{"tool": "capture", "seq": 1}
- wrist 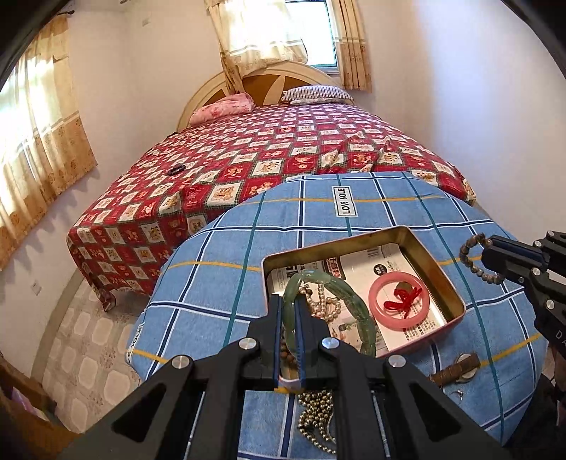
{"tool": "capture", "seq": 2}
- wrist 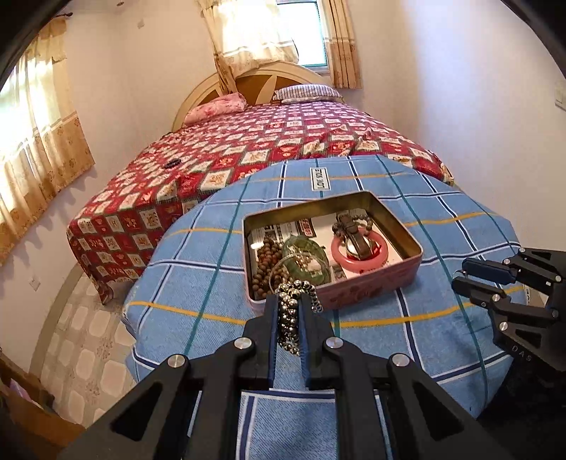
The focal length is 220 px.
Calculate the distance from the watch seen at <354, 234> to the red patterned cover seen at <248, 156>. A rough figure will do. 469 mm
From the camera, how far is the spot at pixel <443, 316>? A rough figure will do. 186 mm
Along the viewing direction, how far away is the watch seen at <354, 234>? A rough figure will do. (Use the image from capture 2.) 276 mm
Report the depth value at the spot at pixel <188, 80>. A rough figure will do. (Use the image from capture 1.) 1669 mm
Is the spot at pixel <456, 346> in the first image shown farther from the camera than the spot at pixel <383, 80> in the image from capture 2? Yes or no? No
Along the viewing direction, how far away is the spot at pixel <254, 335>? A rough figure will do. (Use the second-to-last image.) 86 mm
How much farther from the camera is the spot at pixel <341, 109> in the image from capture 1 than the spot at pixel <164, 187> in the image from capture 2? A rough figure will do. 711 mm
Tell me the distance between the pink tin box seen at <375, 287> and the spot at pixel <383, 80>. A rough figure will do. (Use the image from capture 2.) 2538 mm
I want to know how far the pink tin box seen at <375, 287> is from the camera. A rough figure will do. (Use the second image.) 215 mm
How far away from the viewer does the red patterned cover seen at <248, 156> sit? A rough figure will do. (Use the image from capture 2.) 615 mm
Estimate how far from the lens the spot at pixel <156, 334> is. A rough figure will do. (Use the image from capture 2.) 202 mm
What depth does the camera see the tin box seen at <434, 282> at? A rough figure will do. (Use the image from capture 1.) 214 mm
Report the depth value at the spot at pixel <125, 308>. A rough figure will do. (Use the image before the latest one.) 984 mm
